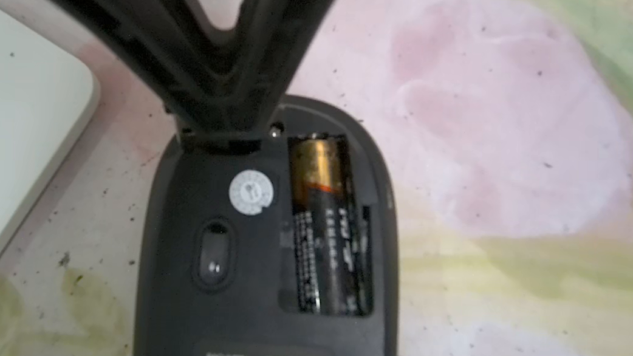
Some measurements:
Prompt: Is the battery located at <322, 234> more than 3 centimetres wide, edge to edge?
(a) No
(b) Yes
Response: (a)

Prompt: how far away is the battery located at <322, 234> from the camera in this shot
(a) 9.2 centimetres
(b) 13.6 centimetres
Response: (a)

